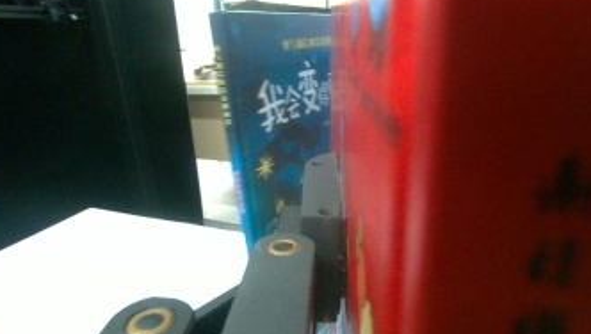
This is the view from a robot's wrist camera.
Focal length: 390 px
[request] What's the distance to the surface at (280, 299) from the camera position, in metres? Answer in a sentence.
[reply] From the lens, the surface at (280, 299) is about 0.067 metres away.
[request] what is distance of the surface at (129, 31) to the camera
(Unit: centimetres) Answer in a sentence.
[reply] The distance between the lens and the surface at (129, 31) is 150.5 centimetres.
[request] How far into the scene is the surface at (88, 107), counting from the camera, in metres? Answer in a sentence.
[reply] The estimated depth of the surface at (88, 107) from the camera is 1.509 metres.
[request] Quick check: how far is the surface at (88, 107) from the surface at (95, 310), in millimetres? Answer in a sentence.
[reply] The distance from the surface at (88, 107) to the surface at (95, 310) is 1253 millimetres.
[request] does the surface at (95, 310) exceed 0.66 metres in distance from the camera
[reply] nope
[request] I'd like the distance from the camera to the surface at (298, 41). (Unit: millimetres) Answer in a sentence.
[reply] From the viewpoint of this photo, the surface at (298, 41) is 289 millimetres away.
